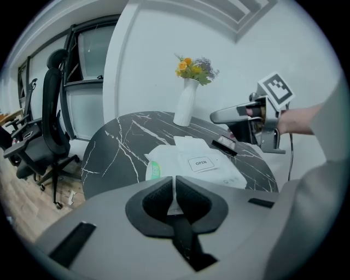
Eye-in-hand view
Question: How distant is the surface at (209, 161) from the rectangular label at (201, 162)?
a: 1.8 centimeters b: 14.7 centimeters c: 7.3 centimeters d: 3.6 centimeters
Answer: a

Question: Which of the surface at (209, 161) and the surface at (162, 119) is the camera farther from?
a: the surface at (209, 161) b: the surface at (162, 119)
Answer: b

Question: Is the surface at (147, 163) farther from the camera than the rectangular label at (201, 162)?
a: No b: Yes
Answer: b

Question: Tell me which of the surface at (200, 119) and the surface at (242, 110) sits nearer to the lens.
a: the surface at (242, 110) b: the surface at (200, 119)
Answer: a

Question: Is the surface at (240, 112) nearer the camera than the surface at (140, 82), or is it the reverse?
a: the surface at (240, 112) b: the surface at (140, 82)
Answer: a

